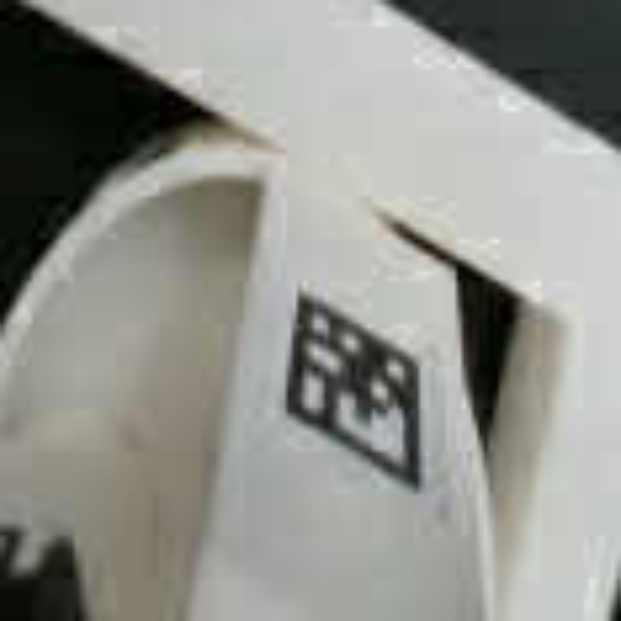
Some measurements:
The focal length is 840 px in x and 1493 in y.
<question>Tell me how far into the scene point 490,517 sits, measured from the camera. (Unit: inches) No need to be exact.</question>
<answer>approx. 7 inches</answer>
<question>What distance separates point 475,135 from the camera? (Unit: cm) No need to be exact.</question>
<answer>approx. 15 centimetres</answer>
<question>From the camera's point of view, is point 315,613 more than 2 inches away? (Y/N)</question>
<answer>Y</answer>
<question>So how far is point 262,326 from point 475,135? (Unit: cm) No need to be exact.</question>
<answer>approx. 5 centimetres</answer>
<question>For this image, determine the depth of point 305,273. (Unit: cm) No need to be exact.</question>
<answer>approx. 13 centimetres</answer>
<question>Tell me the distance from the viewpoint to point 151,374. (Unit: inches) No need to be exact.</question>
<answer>approx. 7 inches</answer>
